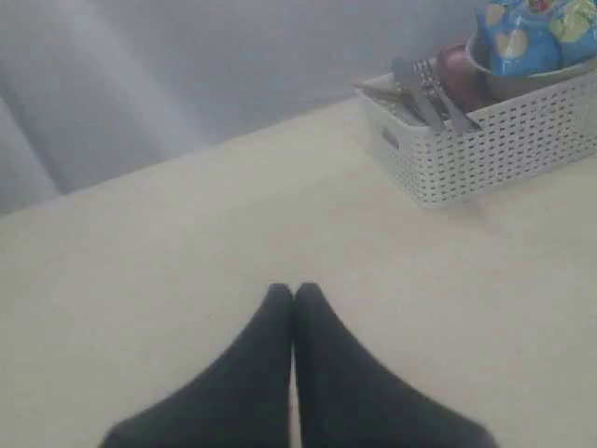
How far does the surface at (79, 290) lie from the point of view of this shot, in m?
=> around 0.47 m
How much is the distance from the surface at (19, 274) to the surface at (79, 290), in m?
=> around 0.10 m
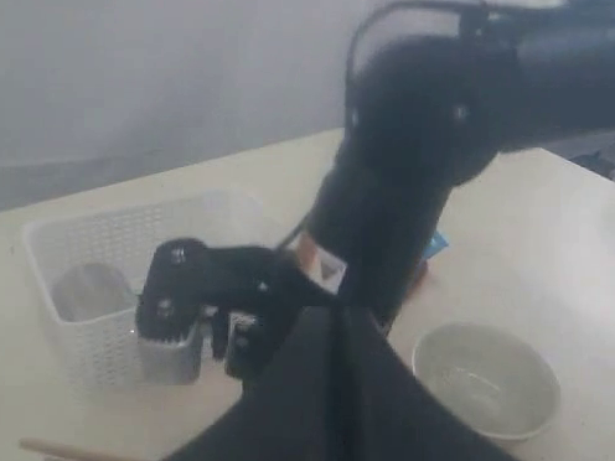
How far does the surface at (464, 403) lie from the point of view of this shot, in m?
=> around 0.55 m
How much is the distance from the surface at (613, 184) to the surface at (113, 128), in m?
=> around 0.85 m
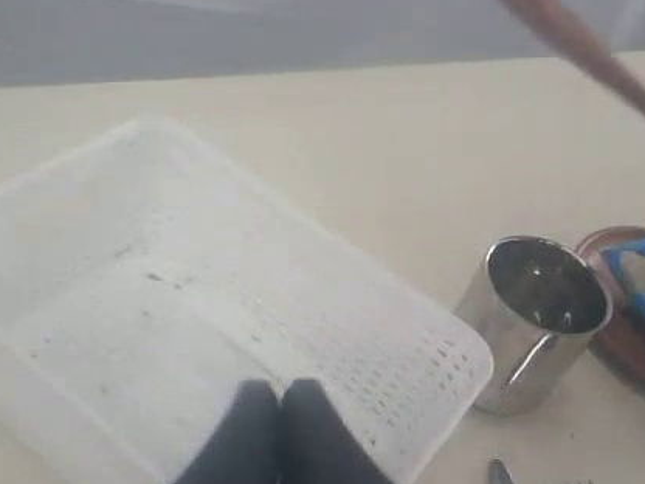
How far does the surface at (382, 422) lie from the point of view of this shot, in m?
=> around 0.43 m
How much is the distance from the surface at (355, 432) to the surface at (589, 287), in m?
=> around 0.15 m
